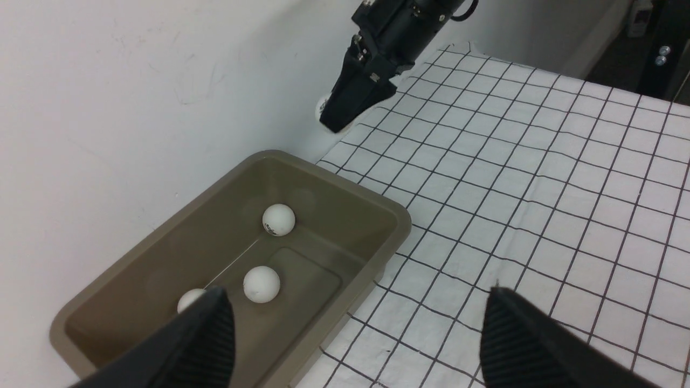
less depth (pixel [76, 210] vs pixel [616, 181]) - Pixel [76, 210].
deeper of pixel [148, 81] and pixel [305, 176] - Pixel [305, 176].
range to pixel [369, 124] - 75.7 centimetres.
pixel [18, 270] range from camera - 41.3 centimetres.
